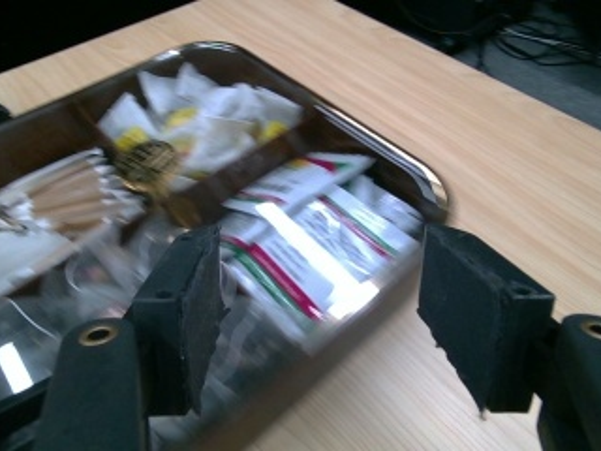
Find the distance between the point at (508, 94) and the point at (399, 404). (Unit: cm) Answer: Looks like 30.6 centimetres.
Find the distance between the point at (158, 40) and the point at (239, 40). (Unit: cm) Answer: Looks like 9.1 centimetres.
Find the distance between the point at (83, 128) and the point at (59, 81). (Unit: cm) Answer: Looks like 15.3 centimetres.
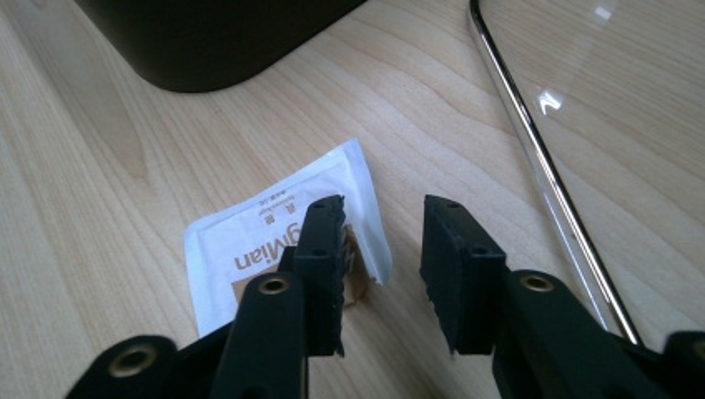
Find the distance between the point at (300, 110) and the point at (32, 311). (Unit: cm) Answer: Looks like 11.5 centimetres.
Find the distance between the point at (120, 298) and the point at (351, 128). (Unit: cm) Answer: Looks like 9.8 centimetres.
Find the distance between the point at (627, 87) and the point at (218, 103). (Unit: cm) Answer: Looks like 15.8 centimetres.
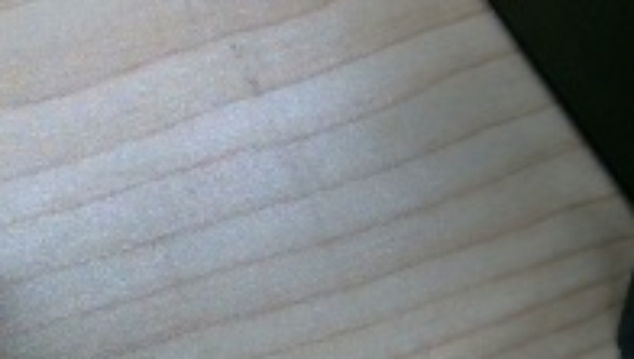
Find the distance between the point at (409, 179) and the point at (334, 221). (Unit: cm) Answer: Looks like 1.4 centimetres.
Find the distance between the point at (325, 224) and the point at (195, 27). (Unit: cm) Answer: Looks like 4.1 centimetres.
Find the distance between the point at (76, 292) and the point at (444, 66). (Unit: cm) Answer: Looks like 7.0 centimetres.
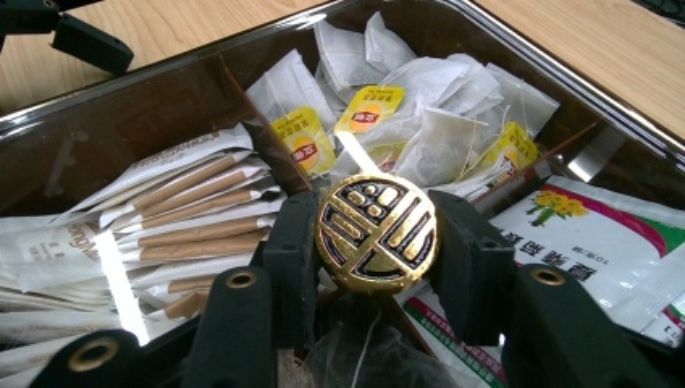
Find the distance between the point at (256, 199) and the point at (422, 134). (Unit: cm) Answer: Looks like 7.4 centimetres.
Find the distance between the point at (343, 371) and the point at (71, 23). (Unit: cm) Answer: Looks like 25.5 centimetres.
Find the distance between the point at (205, 86) and the point at (613, 115). (Unit: cm) Answer: Looks like 18.4 centimetres.
